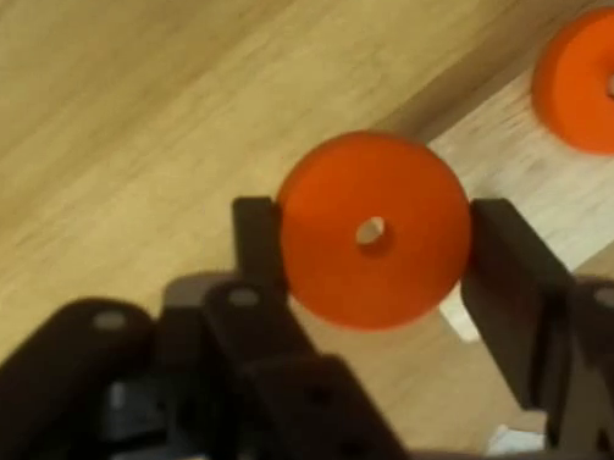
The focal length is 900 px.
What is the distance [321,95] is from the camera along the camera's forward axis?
23.6cm

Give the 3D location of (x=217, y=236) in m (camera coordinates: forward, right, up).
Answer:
(0.242, -0.024, -0.002)

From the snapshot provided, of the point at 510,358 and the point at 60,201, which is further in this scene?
the point at 60,201

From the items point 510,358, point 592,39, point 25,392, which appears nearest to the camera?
point 25,392

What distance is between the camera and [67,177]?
22.9 cm

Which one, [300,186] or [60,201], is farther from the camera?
[60,201]

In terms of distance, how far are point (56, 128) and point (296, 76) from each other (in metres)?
0.064

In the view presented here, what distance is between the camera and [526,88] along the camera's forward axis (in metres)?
0.235

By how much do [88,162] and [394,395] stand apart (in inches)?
4.37

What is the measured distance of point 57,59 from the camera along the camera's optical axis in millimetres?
219

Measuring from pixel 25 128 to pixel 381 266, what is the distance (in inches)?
4.19

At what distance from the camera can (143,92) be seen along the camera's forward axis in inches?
8.90

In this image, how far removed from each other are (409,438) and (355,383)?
178 mm

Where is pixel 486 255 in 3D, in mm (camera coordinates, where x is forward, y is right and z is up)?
(162, 31, -4)

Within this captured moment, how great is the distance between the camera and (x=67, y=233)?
0.766 ft

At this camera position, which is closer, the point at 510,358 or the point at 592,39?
the point at 510,358

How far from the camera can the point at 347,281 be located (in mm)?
169

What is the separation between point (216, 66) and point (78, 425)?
0.142m

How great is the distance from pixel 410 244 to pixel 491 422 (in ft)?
0.407

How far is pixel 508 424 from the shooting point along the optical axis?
277 mm

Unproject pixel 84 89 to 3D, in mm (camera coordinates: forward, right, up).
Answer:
(223, -57, 36)

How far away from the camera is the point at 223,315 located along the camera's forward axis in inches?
4.83

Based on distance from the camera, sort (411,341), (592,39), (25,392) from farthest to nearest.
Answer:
(411,341), (592,39), (25,392)
